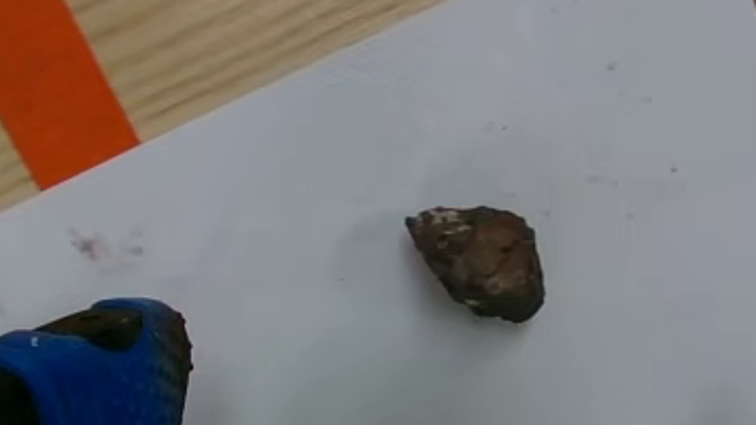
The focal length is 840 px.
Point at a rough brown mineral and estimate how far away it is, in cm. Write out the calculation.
Pixel: (478, 251)
Opposite edges: (429, 267), (538, 262)
Apparent size = √((538 − 429)² + (267 − 262)²) = 109 px
True size ≈ 1.9 cm
Distance = focal length × true size ÷ apparent size = 840 × 1.9 ÷ 109 = 14.6 cm
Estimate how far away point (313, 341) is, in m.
0.163
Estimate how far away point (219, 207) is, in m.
0.155
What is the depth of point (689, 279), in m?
0.174
